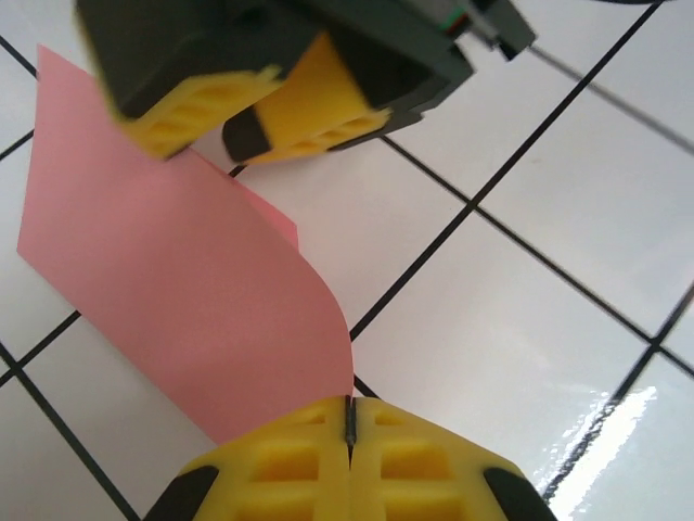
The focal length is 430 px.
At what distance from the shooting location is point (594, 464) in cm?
17.1

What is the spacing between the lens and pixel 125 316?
193mm

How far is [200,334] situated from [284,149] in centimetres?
9.1

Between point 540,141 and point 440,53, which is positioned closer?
point 440,53

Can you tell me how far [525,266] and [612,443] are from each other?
0.263 ft

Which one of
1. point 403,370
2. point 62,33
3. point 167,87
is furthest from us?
point 62,33

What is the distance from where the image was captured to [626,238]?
201 mm

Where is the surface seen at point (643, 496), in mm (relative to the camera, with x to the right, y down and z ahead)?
(117, 91, 166)

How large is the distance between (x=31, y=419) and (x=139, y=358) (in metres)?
0.05

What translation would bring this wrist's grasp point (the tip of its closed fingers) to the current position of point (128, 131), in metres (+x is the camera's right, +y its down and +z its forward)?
(-0.056, -0.067, 0.014)

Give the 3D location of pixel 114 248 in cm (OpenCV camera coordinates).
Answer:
(-10.9, -0.7, 20.2)

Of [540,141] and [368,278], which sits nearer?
[368,278]

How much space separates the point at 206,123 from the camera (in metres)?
0.11

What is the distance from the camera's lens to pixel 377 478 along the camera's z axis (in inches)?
2.43

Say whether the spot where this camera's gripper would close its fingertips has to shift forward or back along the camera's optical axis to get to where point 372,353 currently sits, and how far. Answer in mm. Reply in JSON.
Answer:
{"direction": "forward", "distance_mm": 93}

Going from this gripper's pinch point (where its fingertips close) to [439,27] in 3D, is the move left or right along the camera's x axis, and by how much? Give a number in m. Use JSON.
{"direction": "right", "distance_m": 0.020}

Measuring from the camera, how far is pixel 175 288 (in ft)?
0.64

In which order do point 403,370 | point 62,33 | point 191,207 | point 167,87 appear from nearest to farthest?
point 167,87
point 403,370
point 191,207
point 62,33

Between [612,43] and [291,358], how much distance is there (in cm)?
24.4

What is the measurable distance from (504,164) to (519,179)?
11 millimetres

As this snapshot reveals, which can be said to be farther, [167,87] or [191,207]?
[191,207]

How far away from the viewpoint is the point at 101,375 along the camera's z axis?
18.8 cm

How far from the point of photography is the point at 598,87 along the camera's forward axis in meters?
0.23

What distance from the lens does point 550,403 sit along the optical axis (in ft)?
0.59

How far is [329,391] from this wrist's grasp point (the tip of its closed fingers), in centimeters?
8.3

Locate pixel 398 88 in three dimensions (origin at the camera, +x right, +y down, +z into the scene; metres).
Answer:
(0.015, -0.048, 0.117)

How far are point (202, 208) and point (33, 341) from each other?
97 mm
